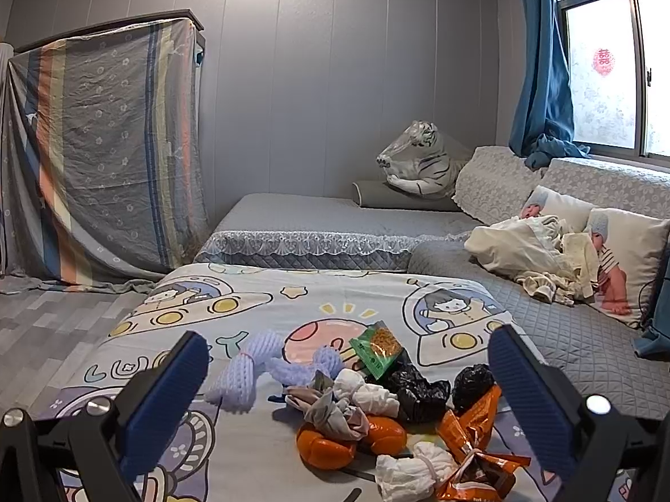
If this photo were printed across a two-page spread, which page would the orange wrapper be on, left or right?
Right
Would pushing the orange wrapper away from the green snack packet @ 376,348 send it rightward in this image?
Yes
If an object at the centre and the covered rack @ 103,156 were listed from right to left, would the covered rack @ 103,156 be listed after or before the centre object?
After
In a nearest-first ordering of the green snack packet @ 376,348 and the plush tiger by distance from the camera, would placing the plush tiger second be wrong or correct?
Correct
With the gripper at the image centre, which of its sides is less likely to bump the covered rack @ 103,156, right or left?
Right
